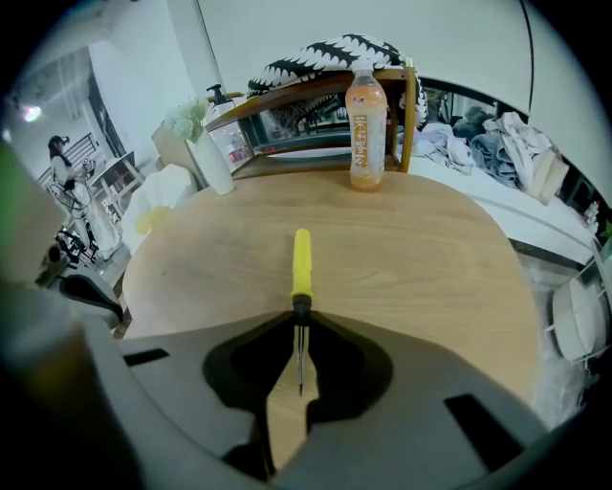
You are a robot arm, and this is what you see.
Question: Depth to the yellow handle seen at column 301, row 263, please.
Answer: The yellow handle seen at column 301, row 263 has a depth from the camera of 13.2 cm.

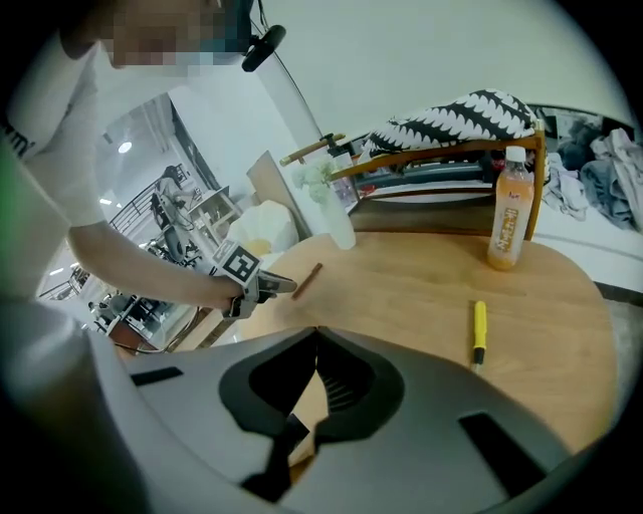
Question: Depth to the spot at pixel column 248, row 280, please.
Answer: The spot at pixel column 248, row 280 has a depth from the camera of 27.6 cm.

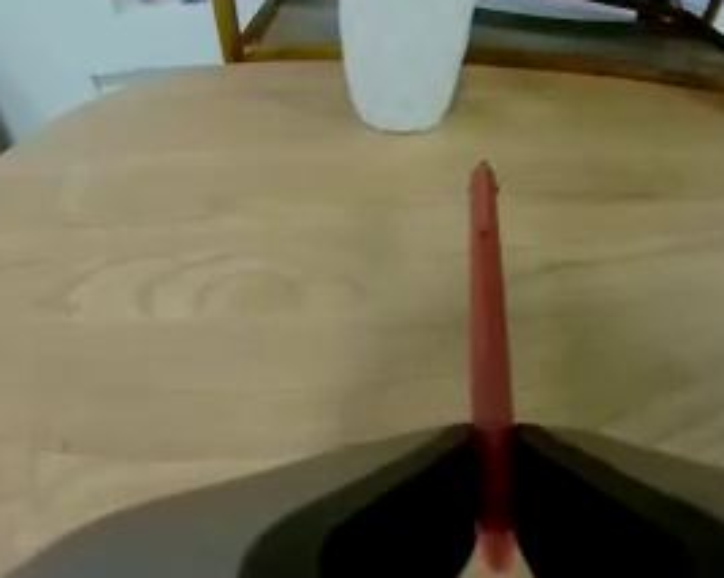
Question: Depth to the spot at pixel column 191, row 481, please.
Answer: The spot at pixel column 191, row 481 has a depth from the camera of 14.4 cm.

